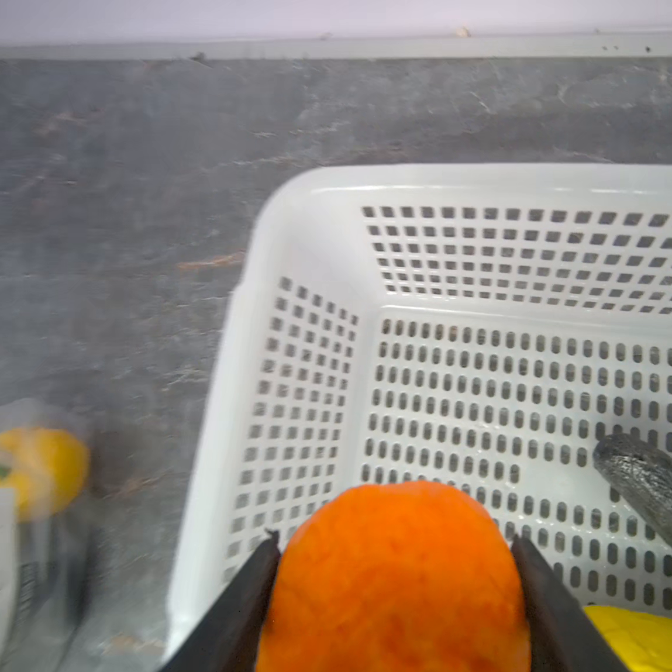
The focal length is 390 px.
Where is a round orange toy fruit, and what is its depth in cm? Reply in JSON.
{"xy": [395, 620], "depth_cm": 6.8}
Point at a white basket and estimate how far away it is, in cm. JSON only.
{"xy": [474, 315], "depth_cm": 27.2}
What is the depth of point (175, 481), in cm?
30.1
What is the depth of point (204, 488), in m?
0.18
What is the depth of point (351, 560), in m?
0.07
